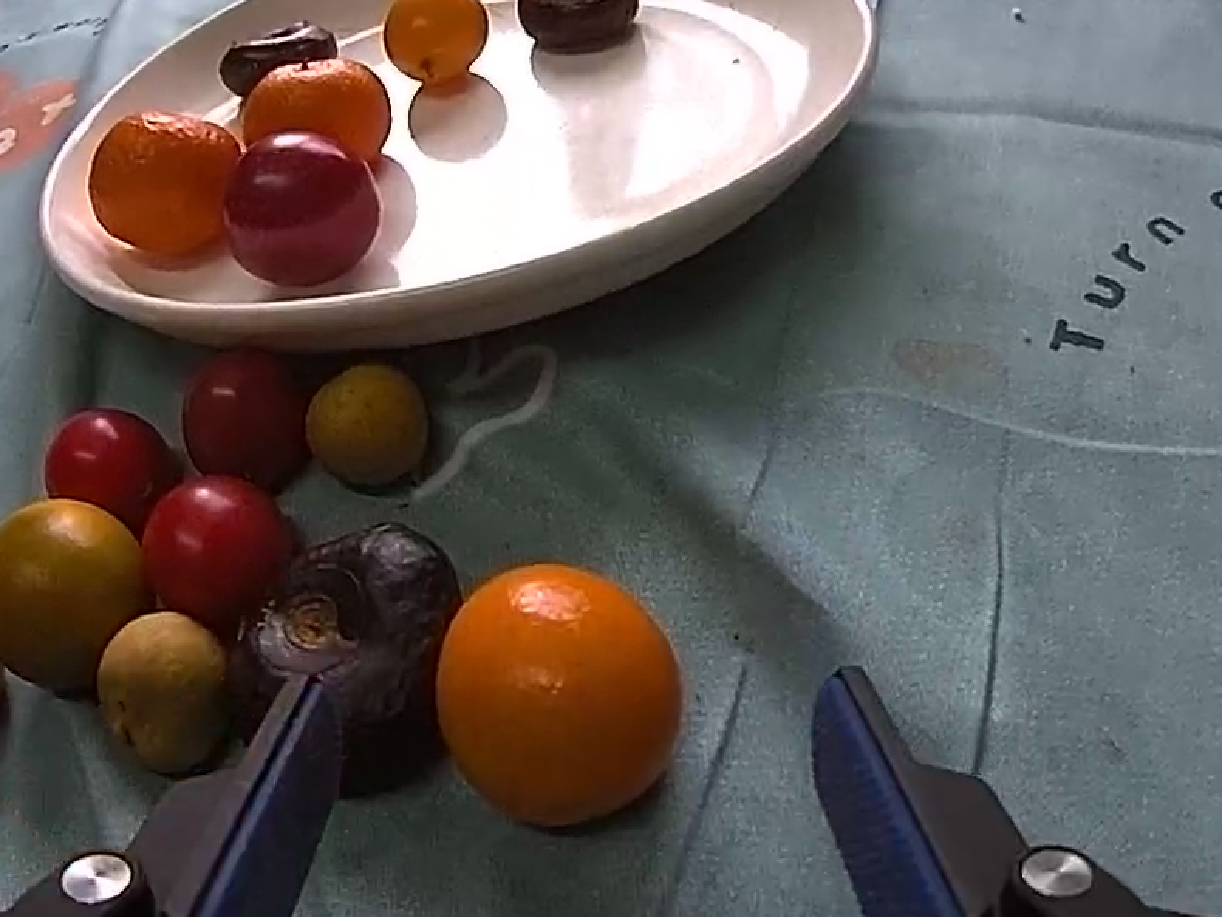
Toward the wrinkled dark date, the white plate at 750,119 must move in the image in this vertical direction: down.
In the photo, the small orange at 557,693 appears, relative to the wrinkled dark date, more to the right.
the small orange at 557,693 is the destination; in depth from the camera, the white plate at 750,119 goes closer
direction to move the small orange at 557,693 to reach the white plate at 750,119, left or right: right
toward the white plate at 750,119, the camera-relative depth direction for the wrinkled dark date: farther
In image terms, the vertical direction the white plate at 750,119 must move to reach the small orange at 557,693 is down.
